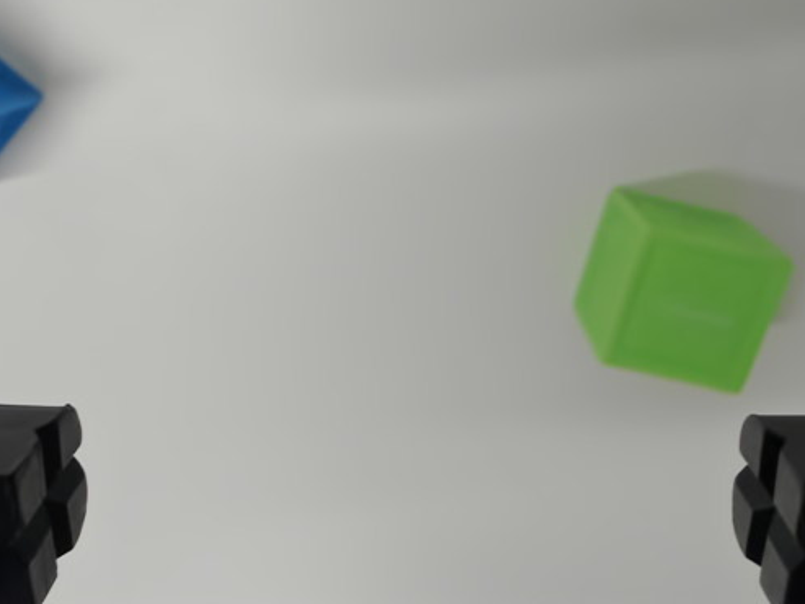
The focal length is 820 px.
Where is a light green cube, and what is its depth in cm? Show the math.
Position in the image: (681, 289)
Opposite edges: (585, 268), (775, 314)
Apparent size = √((775 - 585)² + (314 - 268)²) = 195 px
Physical size ≈ 7.4 cm
Depth = focal length · physical size / apparent size = 820 · 7.4 / 195 = 31.1 cm
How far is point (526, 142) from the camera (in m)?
0.333
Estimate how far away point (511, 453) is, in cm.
37.2
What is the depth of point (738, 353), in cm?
30.1
